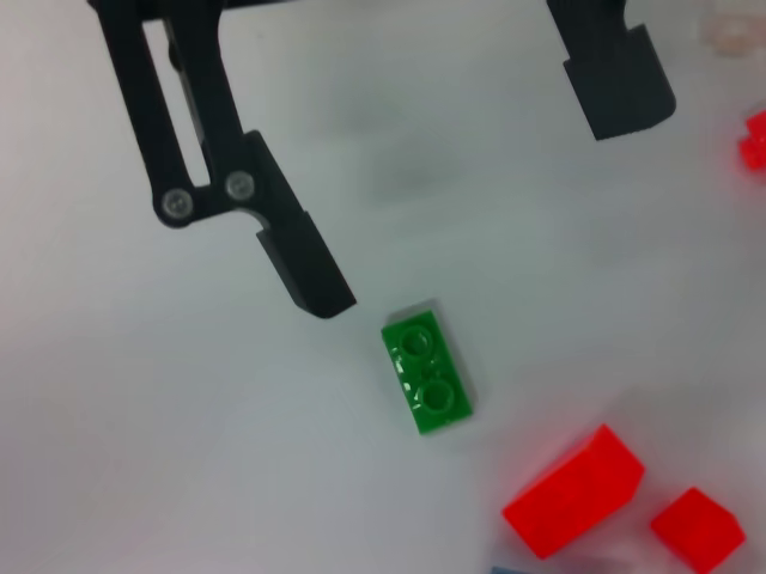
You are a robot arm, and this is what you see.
(1) How long is it, the green block (cm)? Answer in JSON.
Solution: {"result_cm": 3.1}
(2) Jaw opening for the green block (cm)? Answer in JSON.
Solution: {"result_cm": 1.6}
(3) Camera-to-green block range (cm)? Answer in JSON.
Solution: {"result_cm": 19.8}
